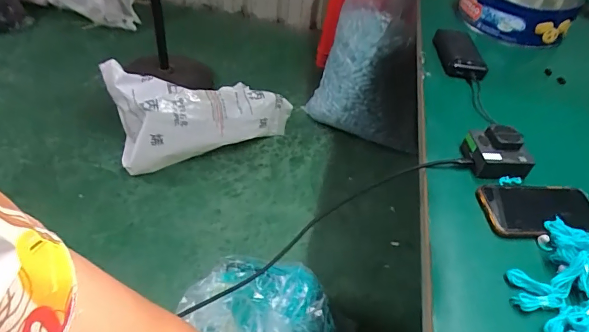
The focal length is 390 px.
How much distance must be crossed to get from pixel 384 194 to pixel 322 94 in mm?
639

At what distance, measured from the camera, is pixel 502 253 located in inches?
17.89

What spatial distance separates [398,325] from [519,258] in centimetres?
80.6

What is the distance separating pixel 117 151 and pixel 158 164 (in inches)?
11.37

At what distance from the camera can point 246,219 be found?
4.738ft

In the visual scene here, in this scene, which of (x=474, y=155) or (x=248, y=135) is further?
(x=248, y=135)

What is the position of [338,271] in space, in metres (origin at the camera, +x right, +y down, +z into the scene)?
(0.148, 0.354, 1.319)

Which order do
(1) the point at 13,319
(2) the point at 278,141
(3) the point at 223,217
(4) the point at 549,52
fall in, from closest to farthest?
(1) the point at 13,319
(4) the point at 549,52
(3) the point at 223,217
(2) the point at 278,141

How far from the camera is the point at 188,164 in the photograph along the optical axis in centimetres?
162.6

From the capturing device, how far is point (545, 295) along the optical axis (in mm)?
403

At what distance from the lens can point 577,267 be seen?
41.4 cm

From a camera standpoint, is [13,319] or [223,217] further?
[223,217]

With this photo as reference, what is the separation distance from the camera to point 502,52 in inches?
33.04

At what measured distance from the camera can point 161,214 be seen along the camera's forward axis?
141.7 cm

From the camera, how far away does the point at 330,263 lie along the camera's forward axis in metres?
1.334

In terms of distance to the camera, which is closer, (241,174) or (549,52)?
(549,52)

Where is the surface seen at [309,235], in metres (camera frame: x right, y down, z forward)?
(0.053, 0.242, 1.381)

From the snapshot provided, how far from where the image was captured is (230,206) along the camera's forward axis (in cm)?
148.7

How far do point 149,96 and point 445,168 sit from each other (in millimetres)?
1229

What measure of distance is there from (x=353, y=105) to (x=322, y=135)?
25.8 cm

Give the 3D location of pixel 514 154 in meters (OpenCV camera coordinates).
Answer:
(0.314, -0.016, 0.540)

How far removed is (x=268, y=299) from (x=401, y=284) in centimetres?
47.8

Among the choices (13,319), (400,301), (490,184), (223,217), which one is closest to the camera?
(13,319)
